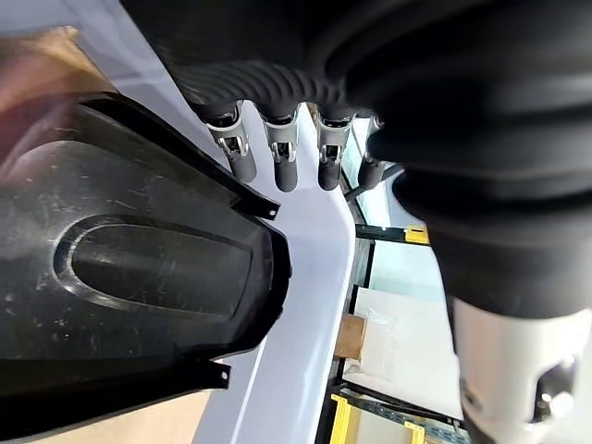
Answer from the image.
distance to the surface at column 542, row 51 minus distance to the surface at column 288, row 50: -2.4 centimetres
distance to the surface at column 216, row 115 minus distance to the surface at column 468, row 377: 2.8 centimetres
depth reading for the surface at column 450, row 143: 5.3 centimetres
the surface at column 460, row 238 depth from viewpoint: 6.1 centimetres
